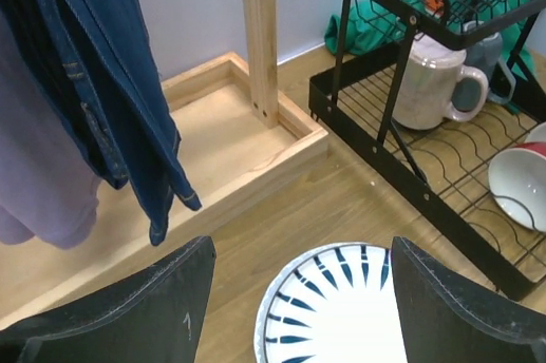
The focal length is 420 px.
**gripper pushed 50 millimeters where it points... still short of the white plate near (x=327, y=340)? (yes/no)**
yes

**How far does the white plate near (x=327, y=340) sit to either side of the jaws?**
right: 15 millimeters

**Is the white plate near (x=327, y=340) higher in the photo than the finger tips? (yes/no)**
no

